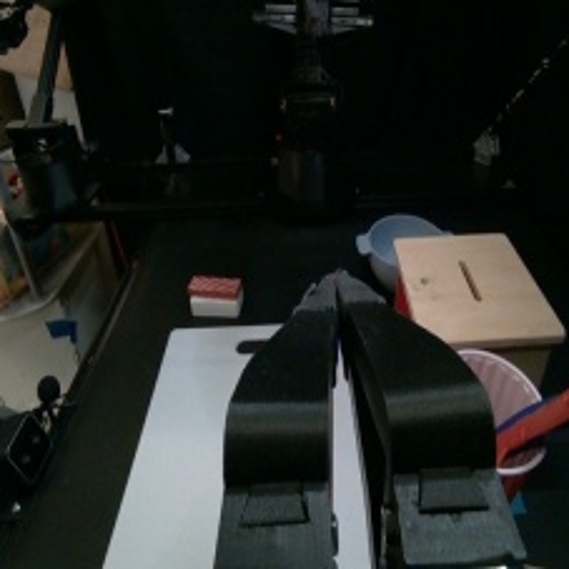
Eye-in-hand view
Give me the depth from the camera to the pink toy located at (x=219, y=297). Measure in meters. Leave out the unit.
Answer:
0.577
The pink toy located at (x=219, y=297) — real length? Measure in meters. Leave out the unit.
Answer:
0.078
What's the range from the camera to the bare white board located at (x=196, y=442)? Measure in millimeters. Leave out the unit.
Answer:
442
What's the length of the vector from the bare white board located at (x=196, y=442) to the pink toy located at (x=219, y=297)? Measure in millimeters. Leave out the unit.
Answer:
175
